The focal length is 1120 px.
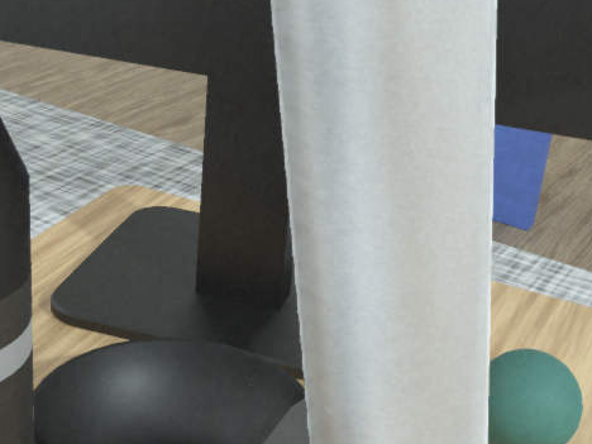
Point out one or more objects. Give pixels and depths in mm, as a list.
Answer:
- bowl (160, 433): 576 mm
- ball (531, 404): 562 mm

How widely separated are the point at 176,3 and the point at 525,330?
29.8 cm

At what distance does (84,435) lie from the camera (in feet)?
1.821

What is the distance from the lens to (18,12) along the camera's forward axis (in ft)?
2.248

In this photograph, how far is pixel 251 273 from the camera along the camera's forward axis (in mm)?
684

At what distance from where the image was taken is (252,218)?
2.195 feet

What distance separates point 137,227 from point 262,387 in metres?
0.235

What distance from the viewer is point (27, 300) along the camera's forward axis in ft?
1.370

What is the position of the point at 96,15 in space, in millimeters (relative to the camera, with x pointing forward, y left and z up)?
(673, 120, 124)

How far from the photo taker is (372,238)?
263 mm

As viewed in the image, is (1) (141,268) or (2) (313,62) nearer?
(2) (313,62)

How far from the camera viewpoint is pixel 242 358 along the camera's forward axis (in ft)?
1.919

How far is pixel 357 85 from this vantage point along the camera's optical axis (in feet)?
0.798

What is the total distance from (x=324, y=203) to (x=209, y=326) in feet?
1.351

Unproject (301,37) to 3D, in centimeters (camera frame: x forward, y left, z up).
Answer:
(24.6, -0.1, 4.0)

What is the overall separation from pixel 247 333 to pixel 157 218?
0.534 feet
